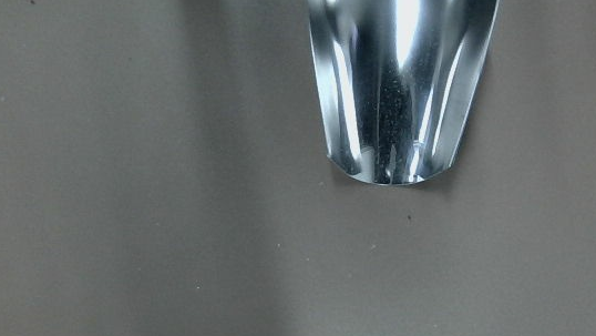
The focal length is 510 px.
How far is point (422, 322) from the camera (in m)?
0.303
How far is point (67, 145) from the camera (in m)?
0.299
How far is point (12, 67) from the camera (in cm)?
29.6
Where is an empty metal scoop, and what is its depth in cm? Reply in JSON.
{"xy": [400, 61], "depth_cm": 27.2}
